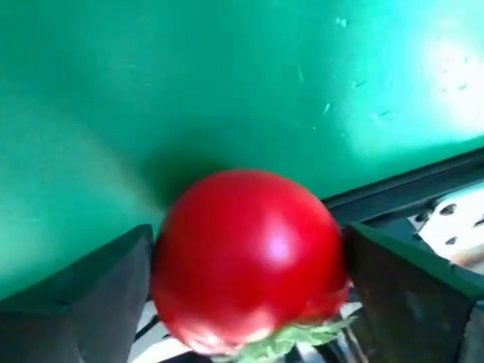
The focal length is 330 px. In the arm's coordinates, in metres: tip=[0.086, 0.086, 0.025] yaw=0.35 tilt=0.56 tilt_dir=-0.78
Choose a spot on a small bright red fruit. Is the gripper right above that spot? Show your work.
Small bright red fruit: pixel (247, 257)
Spot straight below the gripper: (256, 235)
Offset right in the picture: about -0.008 m
Offset up in the picture: about 0.015 m, ignoring height (the point only appears below the landing spot because of the viewpoint)
Picture right, in the arm's axes = (cos(yaw), sin(yaw)) = (cos(0.35), sin(0.35)) = (0.939, 0.343)
Picture up, in the arm's axes = (-sin(yaw), cos(yaw)) = (-0.343, 0.939)
Move = offset right * picture right + offset up * picture up = -0.008 * (0.939, 0.343) + 0.015 * (-0.343, 0.939) = (-0.013, 0.011) m
Target = tip + move = (0.086, 0.086) + (-0.013, 0.011) = (0.073, 0.097) m
Distance to move = sqrt((-0.013)^2 + 0.011^2) = 0.017 m
Lined up (within 0.02 m)? 0.017 < 0.02, so yes
